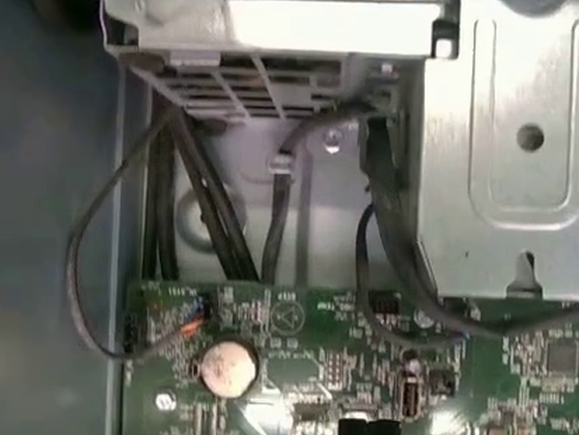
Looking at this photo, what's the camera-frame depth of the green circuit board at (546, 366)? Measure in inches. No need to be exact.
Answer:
8 in
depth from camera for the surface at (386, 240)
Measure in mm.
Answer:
135 mm
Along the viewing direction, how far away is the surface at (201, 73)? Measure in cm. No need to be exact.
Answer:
15 cm
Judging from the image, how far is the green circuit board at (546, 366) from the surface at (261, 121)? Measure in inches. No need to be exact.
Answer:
6 in
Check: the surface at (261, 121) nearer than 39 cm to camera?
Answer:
Yep
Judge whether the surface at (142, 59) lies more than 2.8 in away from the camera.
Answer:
Yep
